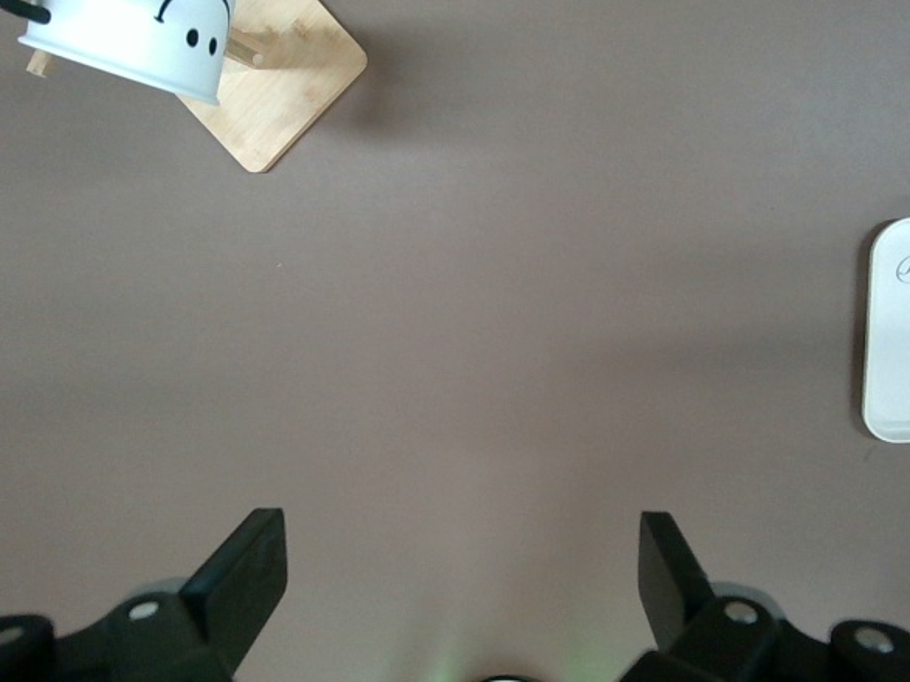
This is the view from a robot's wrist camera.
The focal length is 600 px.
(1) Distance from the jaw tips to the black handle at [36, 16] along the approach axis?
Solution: 13.3 centimeters
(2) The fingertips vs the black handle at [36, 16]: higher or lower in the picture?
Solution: lower
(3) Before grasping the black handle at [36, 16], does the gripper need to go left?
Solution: yes
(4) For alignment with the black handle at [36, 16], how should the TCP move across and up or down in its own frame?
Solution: left: 20.8 centimeters, up: 19.2 centimeters
